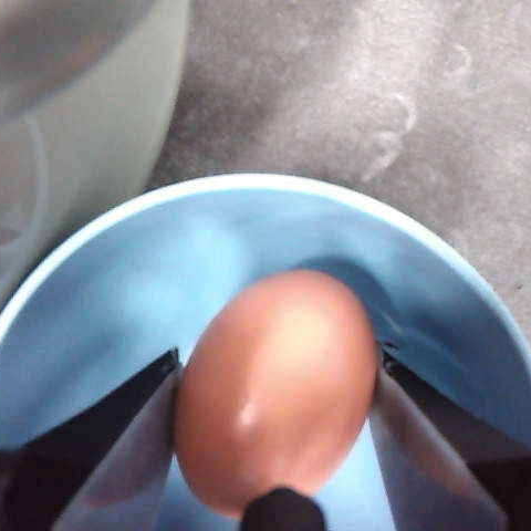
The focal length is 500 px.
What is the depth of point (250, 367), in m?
0.099
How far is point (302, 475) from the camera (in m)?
0.095
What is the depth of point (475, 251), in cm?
14.9
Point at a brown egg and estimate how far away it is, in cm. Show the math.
Location: (278, 386)
Edges: (217, 510), (333, 277)
Span in pixels = sqrt((333 - 217)^2 + (510 - 277)^2) = 260 px
Actual span ≈ 5.4 cm
Depth = focal length * actual span / span in pixels = 500 * 5.4 / 260 = 10.4 cm
